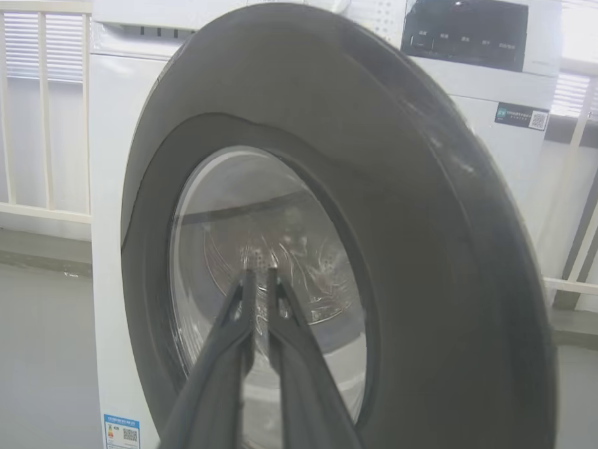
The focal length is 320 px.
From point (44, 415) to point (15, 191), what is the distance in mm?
1113

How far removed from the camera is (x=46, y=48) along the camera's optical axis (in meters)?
1.175

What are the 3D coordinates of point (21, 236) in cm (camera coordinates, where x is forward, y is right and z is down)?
(137.5, -130.9, 5.5)

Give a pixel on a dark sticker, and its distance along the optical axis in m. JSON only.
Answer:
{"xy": [521, 116], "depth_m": 0.419}

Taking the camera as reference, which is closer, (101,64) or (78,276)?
(101,64)

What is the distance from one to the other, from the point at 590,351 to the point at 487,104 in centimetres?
149.4

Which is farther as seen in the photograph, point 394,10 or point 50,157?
point 50,157

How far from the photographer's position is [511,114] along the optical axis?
420mm

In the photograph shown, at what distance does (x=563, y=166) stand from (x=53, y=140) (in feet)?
6.898

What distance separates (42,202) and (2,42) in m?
0.646

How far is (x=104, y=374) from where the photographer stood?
19.44 inches

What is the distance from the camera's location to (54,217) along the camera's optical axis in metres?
1.310

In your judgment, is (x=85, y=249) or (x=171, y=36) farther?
(x=85, y=249)

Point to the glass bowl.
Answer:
[269, 240]

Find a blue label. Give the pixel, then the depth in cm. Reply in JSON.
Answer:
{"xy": [121, 438], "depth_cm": 52.1}

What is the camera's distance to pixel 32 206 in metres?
1.310

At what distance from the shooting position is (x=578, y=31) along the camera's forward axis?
1.211 metres

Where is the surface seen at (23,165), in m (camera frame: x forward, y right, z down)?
(1.267, -1.180, -0.260)

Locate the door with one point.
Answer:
(413, 253)

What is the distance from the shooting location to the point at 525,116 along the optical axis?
419 millimetres

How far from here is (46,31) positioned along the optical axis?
1162mm
